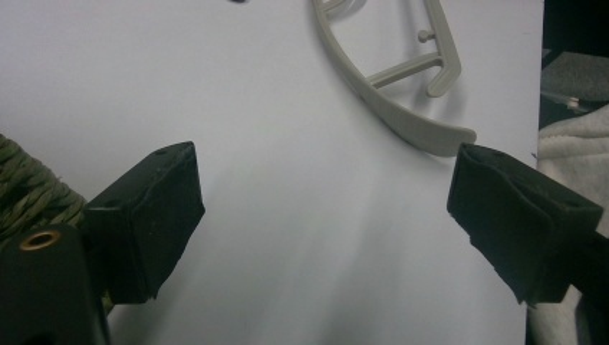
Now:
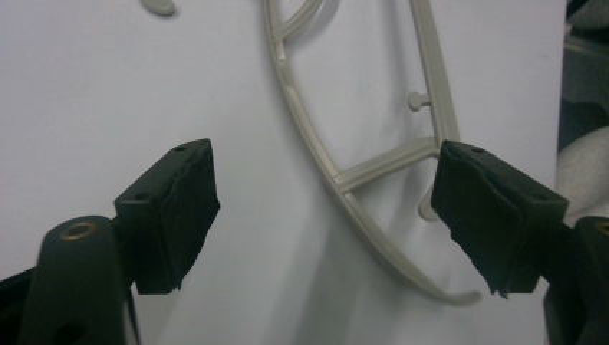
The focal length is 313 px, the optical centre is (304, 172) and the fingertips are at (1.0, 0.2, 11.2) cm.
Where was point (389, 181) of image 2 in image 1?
[406, 87]
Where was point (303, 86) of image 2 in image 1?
[338, 39]
